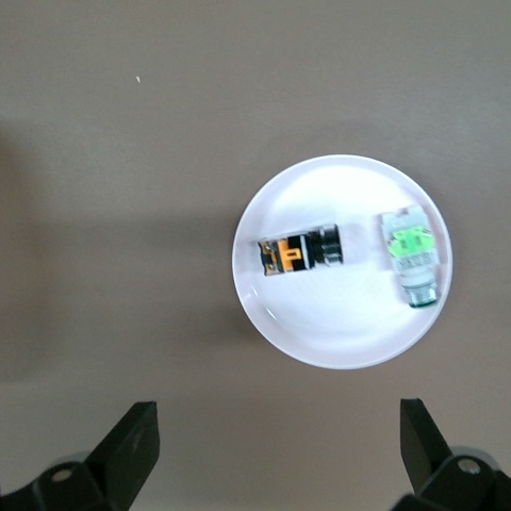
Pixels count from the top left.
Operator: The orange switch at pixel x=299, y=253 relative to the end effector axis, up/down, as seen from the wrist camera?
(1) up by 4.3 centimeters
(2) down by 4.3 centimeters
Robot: 1
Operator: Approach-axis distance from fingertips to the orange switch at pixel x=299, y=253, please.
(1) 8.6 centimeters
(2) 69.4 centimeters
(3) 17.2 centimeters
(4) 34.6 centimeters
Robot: 3
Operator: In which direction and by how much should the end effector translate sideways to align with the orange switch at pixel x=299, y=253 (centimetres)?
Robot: Right by 0.8 centimeters
